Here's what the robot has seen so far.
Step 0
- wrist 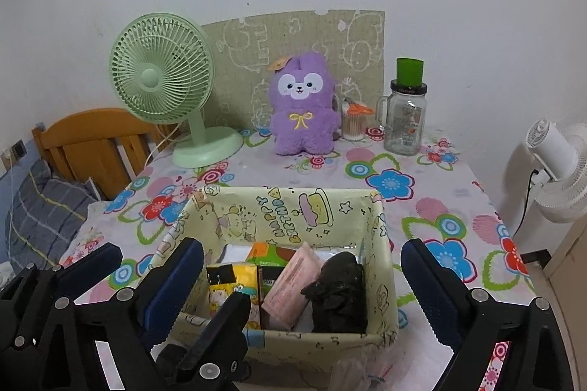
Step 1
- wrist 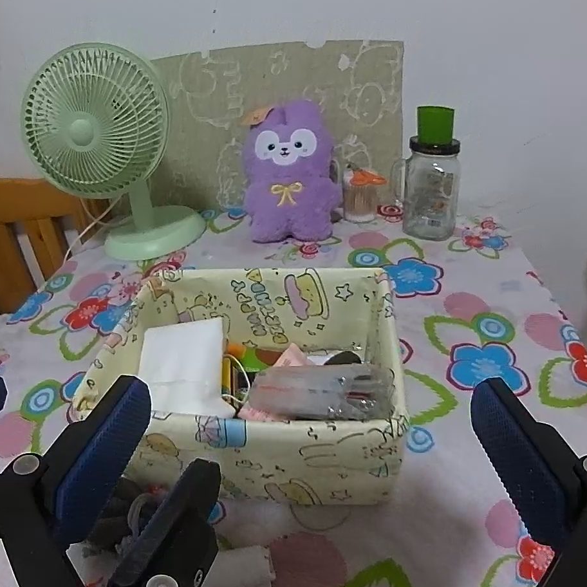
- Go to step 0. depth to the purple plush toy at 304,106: 0.478 metres
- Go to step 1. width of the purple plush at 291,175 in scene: 0.126 metres
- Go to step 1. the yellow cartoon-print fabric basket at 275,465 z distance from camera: 0.203 metres
